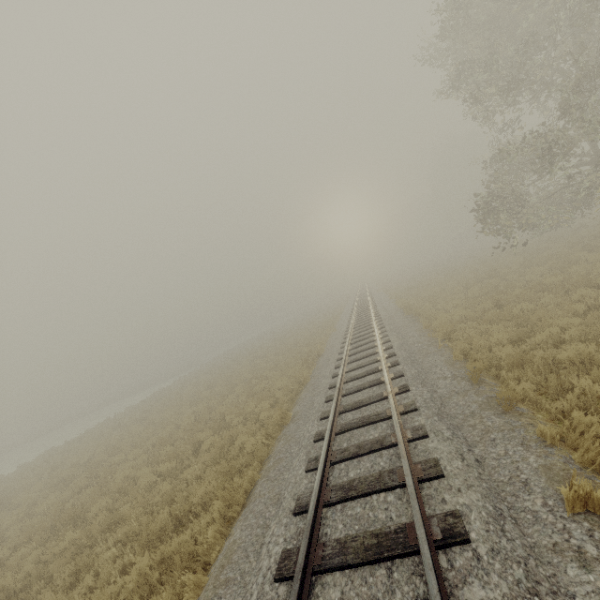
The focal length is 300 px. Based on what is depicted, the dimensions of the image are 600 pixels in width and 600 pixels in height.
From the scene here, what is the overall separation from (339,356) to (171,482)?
810 cm

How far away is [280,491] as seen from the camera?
6.03 m

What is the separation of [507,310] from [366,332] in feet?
23.1

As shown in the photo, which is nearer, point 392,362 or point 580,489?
point 580,489

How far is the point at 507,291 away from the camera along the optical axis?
1403 centimetres

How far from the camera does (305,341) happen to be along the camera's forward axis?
2556 centimetres

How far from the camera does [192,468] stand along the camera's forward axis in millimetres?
9438

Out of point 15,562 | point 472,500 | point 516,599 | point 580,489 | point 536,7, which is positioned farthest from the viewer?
point 536,7

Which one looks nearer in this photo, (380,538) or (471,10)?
(380,538)

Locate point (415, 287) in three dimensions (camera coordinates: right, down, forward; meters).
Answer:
(10.85, -1.19, 28.12)

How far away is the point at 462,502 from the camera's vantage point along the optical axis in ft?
12.7

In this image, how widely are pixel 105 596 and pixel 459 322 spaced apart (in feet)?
42.6

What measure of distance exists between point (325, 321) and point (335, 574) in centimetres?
2876

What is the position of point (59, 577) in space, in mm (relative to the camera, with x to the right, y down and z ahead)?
(-5483, 6338, 6840)

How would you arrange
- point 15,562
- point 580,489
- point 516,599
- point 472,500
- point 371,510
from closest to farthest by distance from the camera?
point 516,599 → point 580,489 → point 472,500 → point 371,510 → point 15,562

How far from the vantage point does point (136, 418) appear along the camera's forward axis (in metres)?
23.3

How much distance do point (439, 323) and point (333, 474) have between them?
894 cm

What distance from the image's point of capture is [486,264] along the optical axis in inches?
945

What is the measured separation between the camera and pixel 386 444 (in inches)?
224

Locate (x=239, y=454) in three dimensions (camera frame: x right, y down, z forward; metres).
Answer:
(-1.92, 4.90, 9.54)

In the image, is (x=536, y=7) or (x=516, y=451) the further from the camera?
(x=536, y=7)

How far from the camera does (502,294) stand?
1327 centimetres
